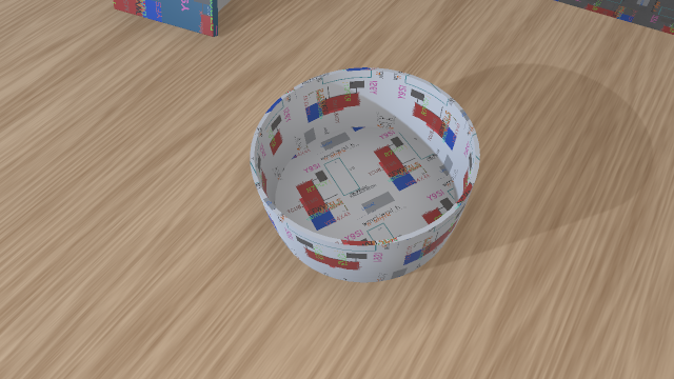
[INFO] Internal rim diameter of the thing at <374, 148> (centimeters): 13.0 centimeters
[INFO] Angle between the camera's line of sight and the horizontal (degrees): 56°
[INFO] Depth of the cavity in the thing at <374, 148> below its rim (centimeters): 5.3 centimeters
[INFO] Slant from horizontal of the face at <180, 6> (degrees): 65°
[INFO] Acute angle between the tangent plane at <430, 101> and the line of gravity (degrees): 1°
